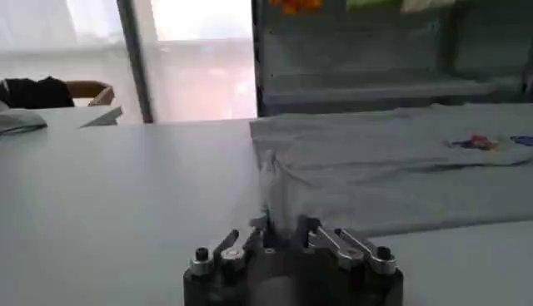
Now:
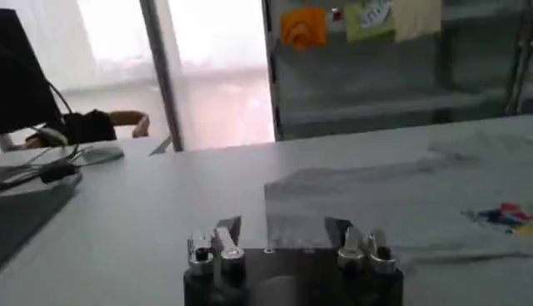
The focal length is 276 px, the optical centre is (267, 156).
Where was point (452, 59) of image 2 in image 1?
[458, 43]
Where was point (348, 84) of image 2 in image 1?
[342, 64]
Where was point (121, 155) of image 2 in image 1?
[44, 125]
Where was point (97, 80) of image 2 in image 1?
[55, 42]
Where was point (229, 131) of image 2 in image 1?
[207, 111]
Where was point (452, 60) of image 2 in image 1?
[458, 44]
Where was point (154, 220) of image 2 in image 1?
[21, 227]
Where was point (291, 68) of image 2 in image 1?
[279, 42]
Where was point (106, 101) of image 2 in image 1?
[65, 69]
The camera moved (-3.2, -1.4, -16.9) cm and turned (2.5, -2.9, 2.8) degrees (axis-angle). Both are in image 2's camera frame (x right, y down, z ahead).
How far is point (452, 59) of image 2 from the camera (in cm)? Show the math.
In image 1: (458, 43)
Lens distortion: small
Without the rotation = (458, 43) rotated by (-2.5, 2.9, -2.8) degrees = (470, 43)
Shift in x = 470 - 452 = 18 px
Pixels from centre = 470 - 267 = 203 px
Depth = (focal length × move right - pixels from centre × move ahead) / shift = (276 × (-3.2) - 203 × (-16.9)) / 18 = (-883.2 - (-3430.7)) / 18 = 2547.5 / 18 = 141.5 cm
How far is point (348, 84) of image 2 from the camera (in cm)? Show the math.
In image 1: (342, 64)
Lens distortion: small
Without the rotation = (342, 64) rotated by (-2.5, 2.9, -2.8) degrees = (352, 72)
Shift in y = 72 - 84 = -12 px
Pixels from centre = 72 - 156 = -84 px
Depth = (focal length × move down - pixels from centre × move ahead) / shift = (276 × (-1.4) - (-84) × (-16.9)) / (-12) = (-386.4 - 1419.6) / (-12) = -1806 / (-12) = 150.5 cm
